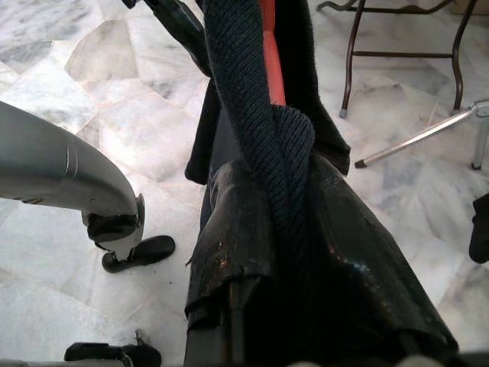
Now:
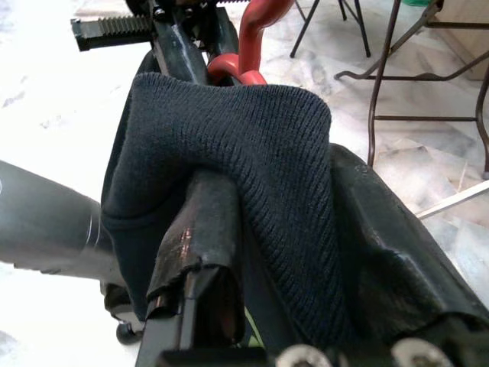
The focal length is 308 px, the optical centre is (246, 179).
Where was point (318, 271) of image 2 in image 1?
on the gripper
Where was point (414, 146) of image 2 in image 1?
[390, 84]
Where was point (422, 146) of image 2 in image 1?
[397, 84]
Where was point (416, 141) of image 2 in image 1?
[392, 79]
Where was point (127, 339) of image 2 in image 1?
[113, 267]
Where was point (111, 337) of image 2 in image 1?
[98, 267]
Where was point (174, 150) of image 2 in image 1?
moved
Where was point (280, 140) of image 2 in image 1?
moved
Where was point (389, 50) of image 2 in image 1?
out of view
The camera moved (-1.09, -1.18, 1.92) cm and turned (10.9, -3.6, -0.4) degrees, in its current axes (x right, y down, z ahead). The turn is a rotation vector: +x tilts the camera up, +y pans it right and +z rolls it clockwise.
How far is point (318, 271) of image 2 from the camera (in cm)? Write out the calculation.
Same point in image 1: it moves with the camera, so can't triangulate
Depth by eye ≈ 6.7 cm
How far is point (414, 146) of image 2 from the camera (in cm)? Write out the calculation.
Same point in image 1: (390, 84)
Lens distortion: small
Corrected for the turn = (390, 84) rotated by (-10.9, 3.6, 0.4) degrees = (409, 144)
Shift in x = 409 - 414 = -5 px, too small to triangulate
Depth by eye ≈ 117.0 cm
